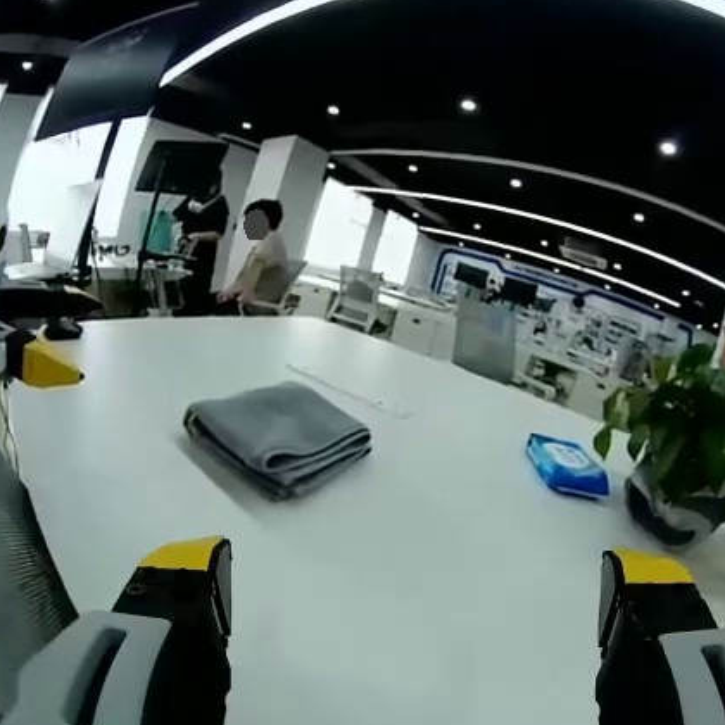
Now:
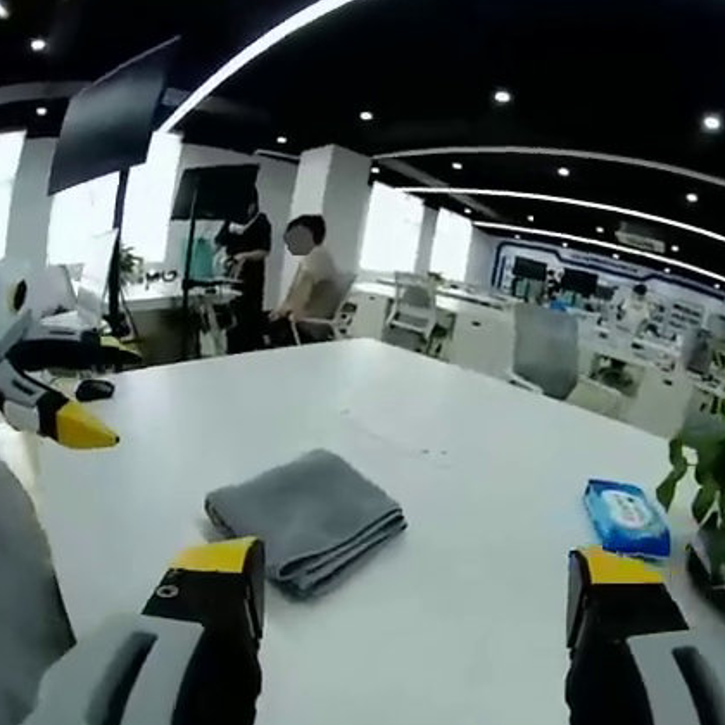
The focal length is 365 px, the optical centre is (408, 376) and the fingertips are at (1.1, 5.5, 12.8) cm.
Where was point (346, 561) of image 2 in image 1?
[322, 467]
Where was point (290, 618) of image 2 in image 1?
[270, 515]
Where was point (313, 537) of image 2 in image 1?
[292, 443]
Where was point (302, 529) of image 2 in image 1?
[282, 436]
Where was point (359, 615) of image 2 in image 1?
[337, 514]
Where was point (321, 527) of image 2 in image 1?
[299, 436]
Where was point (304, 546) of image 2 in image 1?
[286, 446]
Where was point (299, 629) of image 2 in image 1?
[278, 524]
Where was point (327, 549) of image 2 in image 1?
[305, 454]
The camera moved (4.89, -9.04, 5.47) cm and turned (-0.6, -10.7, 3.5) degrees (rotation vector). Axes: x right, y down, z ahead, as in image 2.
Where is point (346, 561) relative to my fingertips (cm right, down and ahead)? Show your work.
In image 1: (322, 467)
Lens distortion: too large to triangulate
Depth by eye ≈ 33.9 cm
Right of the camera ≈ -6.4 cm
Down from the camera ≈ 19.1 cm
From the fingertips = (right, down, depth) − fingertips = (-6.4, 19.1, 33.9) − (1.1, 5.5, 12.8) = (-7.5, 13.6, 21.1) cm
Between the fingers? no
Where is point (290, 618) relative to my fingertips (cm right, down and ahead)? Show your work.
In image 1: (270, 515)
Lens distortion: too large to triangulate
Depth by eye ≈ 26.7 cm
Right of the camera ≈ -10.7 cm
Down from the camera ≈ 22.1 cm
From the fingertips = (right, down, depth) − fingertips = (-10.7, 22.1, 26.7) − (1.1, 5.5, 12.8) = (-11.8, 16.6, 13.9) cm
Between the fingers? no
